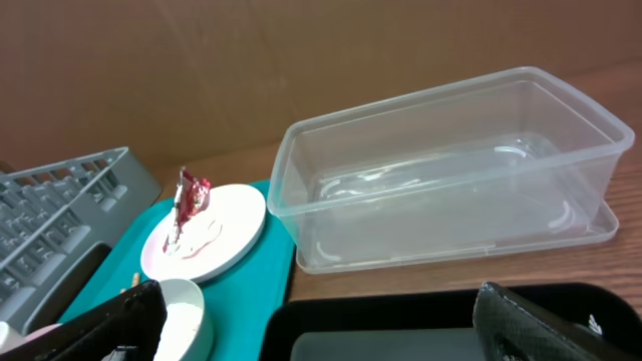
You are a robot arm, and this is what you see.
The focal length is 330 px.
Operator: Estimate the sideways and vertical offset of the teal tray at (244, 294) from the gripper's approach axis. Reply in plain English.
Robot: To line the gripper up with the teal tray at (244, 294) in its own frame, it should move 8.6 centimeters left and 20.3 centimeters down.
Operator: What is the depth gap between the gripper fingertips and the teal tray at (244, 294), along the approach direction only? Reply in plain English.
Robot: The axial distance from the jaws to the teal tray at (244, 294) is 21.1 centimeters.
